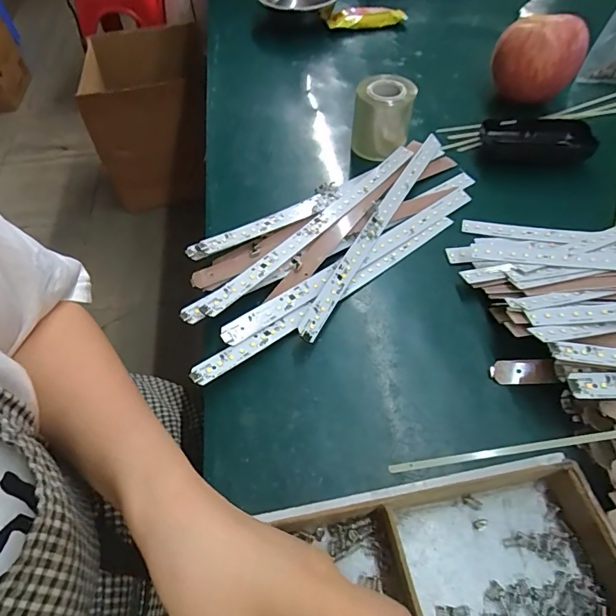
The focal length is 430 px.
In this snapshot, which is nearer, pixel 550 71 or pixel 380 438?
pixel 380 438

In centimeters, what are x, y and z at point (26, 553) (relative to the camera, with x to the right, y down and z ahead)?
(-10.8, 9.4, 15.5)

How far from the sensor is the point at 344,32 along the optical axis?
0.659 m

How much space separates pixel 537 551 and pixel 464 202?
0.314 meters

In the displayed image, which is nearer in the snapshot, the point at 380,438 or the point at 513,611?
the point at 513,611

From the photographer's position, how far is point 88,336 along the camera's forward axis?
280 mm

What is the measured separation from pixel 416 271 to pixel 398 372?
10.9 centimetres

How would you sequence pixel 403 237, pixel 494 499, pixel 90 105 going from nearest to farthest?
1. pixel 494 499
2. pixel 403 237
3. pixel 90 105

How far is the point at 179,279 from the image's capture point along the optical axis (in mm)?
1295

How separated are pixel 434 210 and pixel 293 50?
383 millimetres

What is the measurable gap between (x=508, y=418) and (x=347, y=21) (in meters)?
0.634

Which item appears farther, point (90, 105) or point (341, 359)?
point (90, 105)

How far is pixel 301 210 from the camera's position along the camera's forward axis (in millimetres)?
424

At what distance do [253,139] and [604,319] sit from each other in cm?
39.0

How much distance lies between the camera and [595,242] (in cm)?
40.1

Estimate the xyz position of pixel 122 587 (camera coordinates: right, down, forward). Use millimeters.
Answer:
(-124, 187, 274)

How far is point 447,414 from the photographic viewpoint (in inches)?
12.53

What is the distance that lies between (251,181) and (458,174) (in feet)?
0.712

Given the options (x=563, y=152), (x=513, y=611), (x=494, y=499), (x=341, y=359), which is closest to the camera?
(x=513, y=611)

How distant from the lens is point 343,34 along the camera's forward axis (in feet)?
2.159

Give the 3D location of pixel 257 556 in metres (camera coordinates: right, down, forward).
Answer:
(-0.022, 0.108, 0.183)

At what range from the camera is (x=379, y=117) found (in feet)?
1.502

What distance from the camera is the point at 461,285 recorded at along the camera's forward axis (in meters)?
0.391
